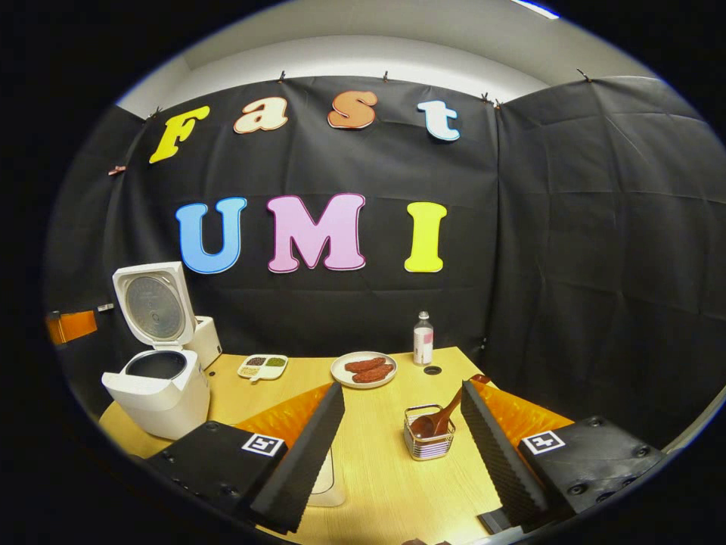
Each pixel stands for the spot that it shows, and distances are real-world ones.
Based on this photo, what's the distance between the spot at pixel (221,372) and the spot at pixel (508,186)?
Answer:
Approximately 147.8 cm
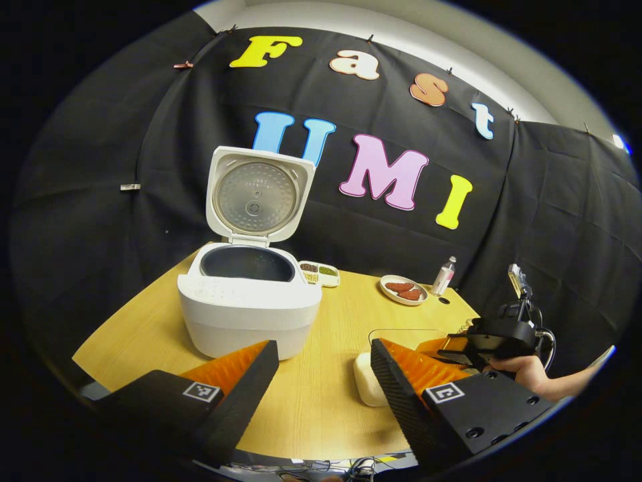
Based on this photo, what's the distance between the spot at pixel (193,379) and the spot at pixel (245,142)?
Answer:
Approximately 87.8 cm
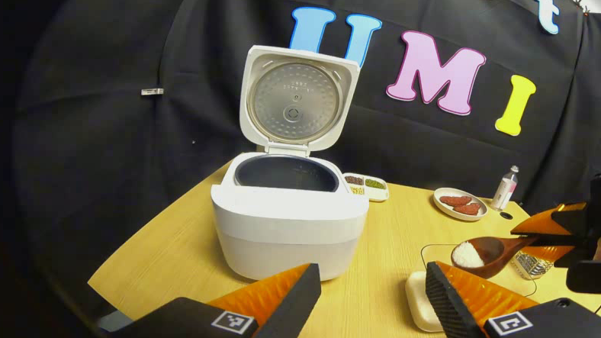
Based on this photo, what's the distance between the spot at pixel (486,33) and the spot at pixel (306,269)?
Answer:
Approximately 102.9 cm
